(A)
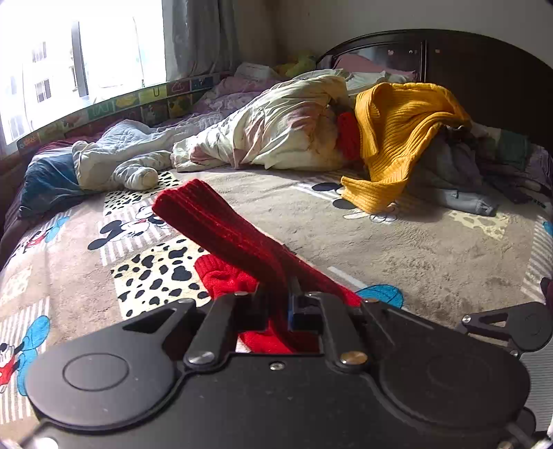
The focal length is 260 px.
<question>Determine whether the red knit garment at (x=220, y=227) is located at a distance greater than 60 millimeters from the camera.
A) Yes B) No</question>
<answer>A) Yes</answer>
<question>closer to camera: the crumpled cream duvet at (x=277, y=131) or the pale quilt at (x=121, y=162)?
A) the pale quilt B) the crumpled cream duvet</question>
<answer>B) the crumpled cream duvet</answer>
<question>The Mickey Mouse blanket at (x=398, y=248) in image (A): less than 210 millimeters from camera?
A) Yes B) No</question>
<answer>B) No</answer>
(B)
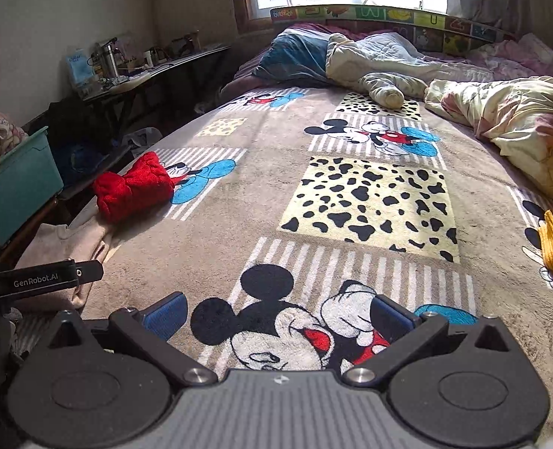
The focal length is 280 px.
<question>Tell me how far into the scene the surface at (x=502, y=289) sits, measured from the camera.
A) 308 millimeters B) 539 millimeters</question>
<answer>A) 308 millimeters</answer>
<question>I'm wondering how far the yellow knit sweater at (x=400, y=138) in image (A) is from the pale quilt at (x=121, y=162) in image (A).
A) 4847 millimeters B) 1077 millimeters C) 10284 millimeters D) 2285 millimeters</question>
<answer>B) 1077 millimeters</answer>
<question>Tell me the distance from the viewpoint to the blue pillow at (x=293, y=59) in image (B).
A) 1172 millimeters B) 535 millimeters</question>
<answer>A) 1172 millimeters</answer>
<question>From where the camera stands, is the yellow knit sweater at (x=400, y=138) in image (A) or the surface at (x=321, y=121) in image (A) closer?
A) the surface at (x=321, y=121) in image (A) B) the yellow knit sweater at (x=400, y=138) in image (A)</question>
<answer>B) the yellow knit sweater at (x=400, y=138) in image (A)</answer>
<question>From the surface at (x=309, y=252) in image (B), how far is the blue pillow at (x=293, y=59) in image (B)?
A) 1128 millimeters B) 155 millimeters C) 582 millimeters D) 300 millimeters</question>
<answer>A) 1128 millimeters</answer>
